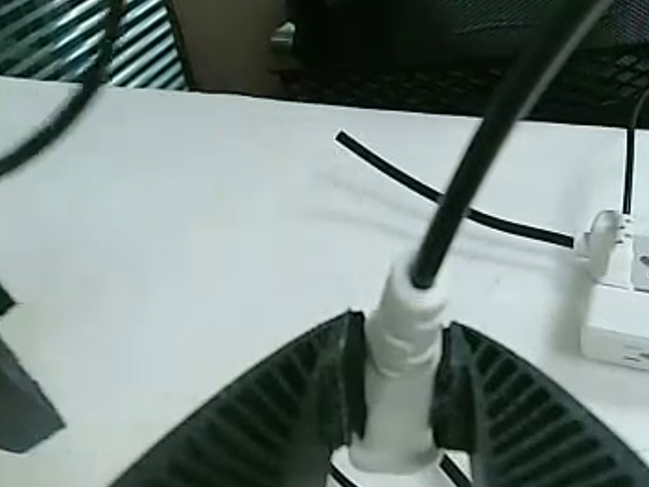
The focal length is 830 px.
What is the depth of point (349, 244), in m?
0.39
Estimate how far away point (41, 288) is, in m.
0.38
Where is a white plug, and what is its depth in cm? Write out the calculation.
Position in the image: (402, 419)
Opposite edges: (365, 360), (439, 363)
Apparent size = sqrt((439 - 365)^2 + (363 - 360)^2) = 74 px
Physical size ≈ 1.1 cm
Distance from the camera = focal length * physical size / apparent size = 830 * 1.1 / 74 = 12.3 cm
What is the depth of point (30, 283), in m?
0.38
